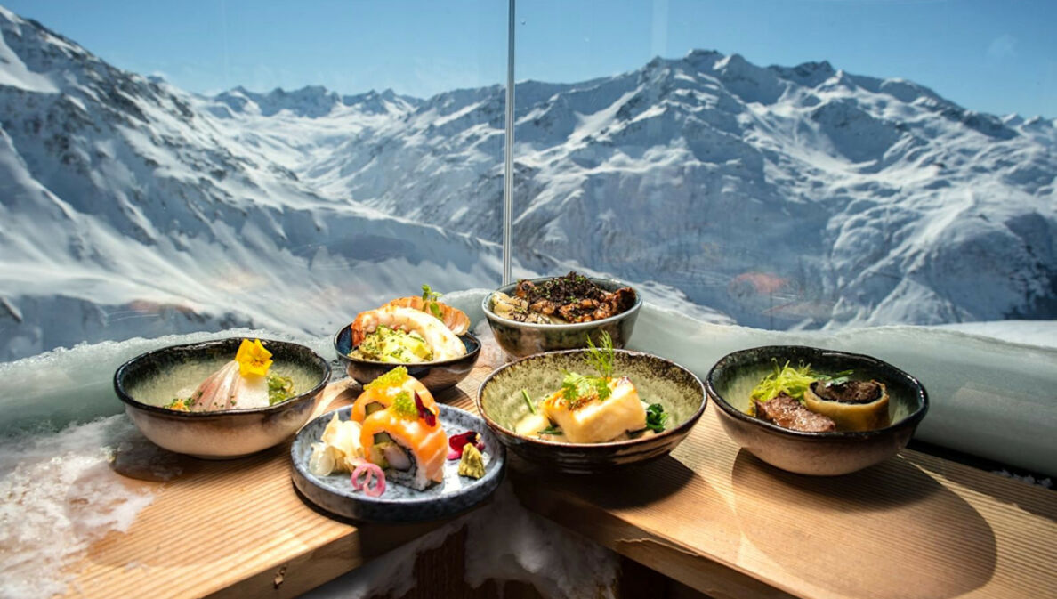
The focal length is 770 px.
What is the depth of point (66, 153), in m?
0.61
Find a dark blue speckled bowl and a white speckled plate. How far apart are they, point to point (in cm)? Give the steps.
Dark blue speckled bowl: pixel (222, 421), depth ~ 52.5 cm
White speckled plate: pixel (399, 496), depth ~ 50.0 cm
Gap across the image ~ 13.3 cm
Depth gap = 52.5 - 50.0 = 2.5 cm
Total distance = sqrt(gap across the image**2 + depth gap**2) = sqrt(13.3**2 + 2.5**2) = 13.5 cm
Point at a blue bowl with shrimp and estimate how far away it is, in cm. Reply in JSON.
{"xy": [416, 369], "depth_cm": 65.3}
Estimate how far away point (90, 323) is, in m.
0.61
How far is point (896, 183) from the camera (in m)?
0.67
